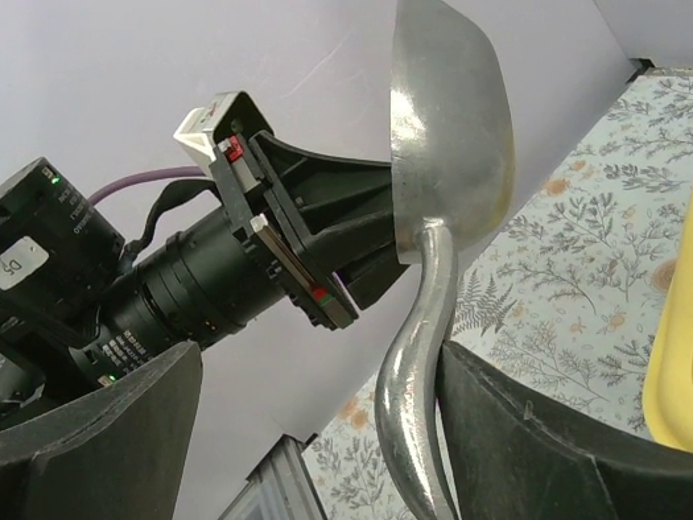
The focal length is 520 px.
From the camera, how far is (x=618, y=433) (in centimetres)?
8.5

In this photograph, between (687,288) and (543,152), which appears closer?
(687,288)

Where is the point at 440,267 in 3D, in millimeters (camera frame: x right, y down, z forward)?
(27, 2, 152)

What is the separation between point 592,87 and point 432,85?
71.4cm

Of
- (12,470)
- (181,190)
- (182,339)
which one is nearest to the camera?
(12,470)

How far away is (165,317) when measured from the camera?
0.243 m

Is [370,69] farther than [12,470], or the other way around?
[370,69]

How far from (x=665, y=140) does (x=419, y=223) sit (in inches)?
23.31

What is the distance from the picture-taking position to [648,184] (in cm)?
60.4

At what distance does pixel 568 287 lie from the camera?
1.952ft

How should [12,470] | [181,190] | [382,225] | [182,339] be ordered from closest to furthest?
[12,470]
[382,225]
[182,339]
[181,190]

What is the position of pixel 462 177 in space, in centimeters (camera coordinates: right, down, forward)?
(3.5, -2.5, 16.2)

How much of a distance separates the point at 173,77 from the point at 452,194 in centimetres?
49.4

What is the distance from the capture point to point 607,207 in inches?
24.60

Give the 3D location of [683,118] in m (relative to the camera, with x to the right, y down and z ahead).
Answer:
(0.392, -0.165, 0.627)

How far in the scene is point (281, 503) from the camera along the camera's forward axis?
0.706 metres

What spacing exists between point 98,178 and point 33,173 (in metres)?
0.392

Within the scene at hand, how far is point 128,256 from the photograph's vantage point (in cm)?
25.0

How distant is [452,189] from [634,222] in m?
0.511

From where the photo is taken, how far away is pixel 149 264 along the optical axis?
24.9cm

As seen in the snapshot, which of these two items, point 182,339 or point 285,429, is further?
point 285,429

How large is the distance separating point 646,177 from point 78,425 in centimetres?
66.7

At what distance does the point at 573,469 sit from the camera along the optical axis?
0.069 metres
